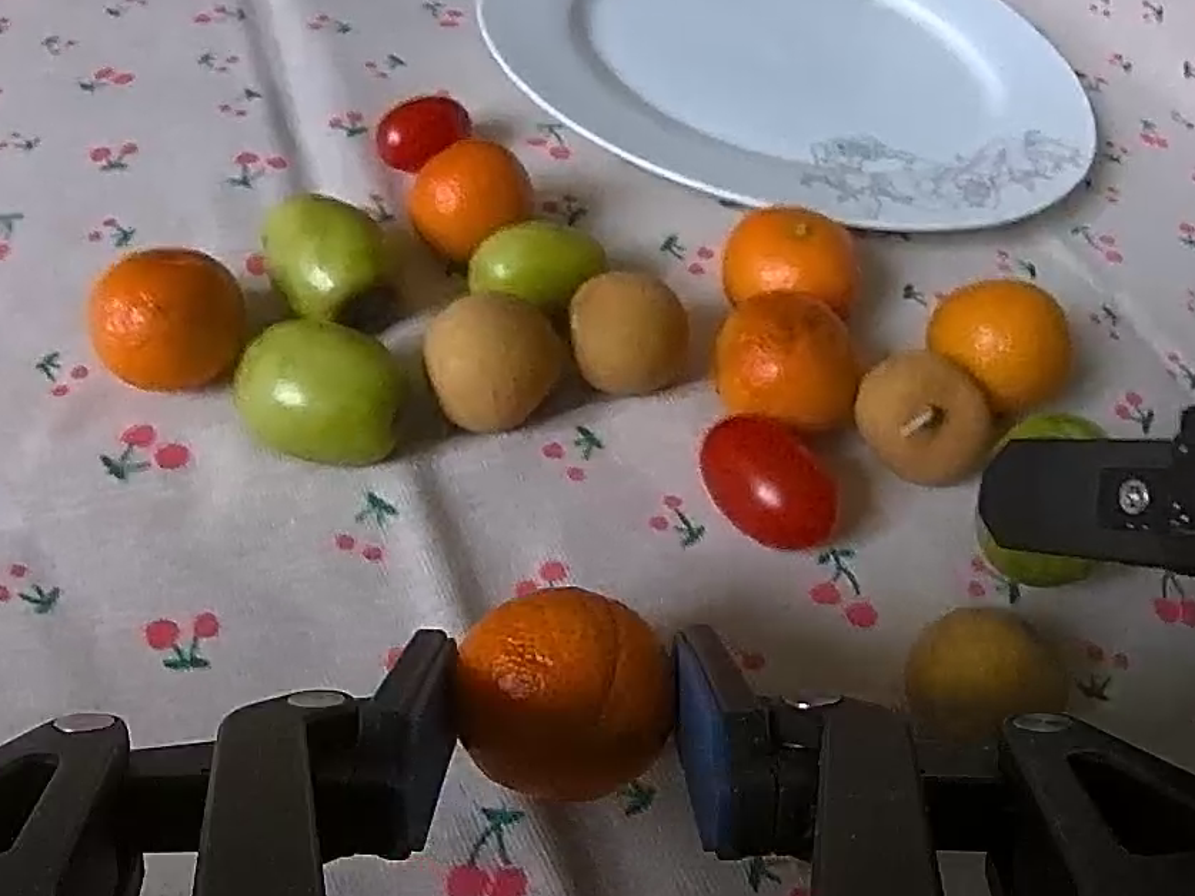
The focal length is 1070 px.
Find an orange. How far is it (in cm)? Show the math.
Location: (558, 682)
Edge pixels: (563, 587), (563, 801)
Size in the image = 801 - 587 = 214 px
Real size ~ 2.8 cm
Distance from the camera = focal length * real size / size in the image = 1070 * 2.8 / 214 = 14.0 cm
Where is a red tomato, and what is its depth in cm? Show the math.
Location: (773, 490)
Edge pixels: (719, 422), (818, 545)
Size in the image = sqrt((818 - 719)**2 + (545 - 422)**2) = 158 px
Real size ~ 3.0 cm
Distance from the camera = focal length * real size / size in the image = 1070 * 3.0 / 158 = 20.3 cm
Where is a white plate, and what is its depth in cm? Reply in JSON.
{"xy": [750, 52], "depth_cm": 33.1}
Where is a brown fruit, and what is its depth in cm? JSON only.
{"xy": [924, 411], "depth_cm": 20.1}
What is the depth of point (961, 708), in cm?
16.3
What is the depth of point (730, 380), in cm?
21.1
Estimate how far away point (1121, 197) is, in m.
0.31
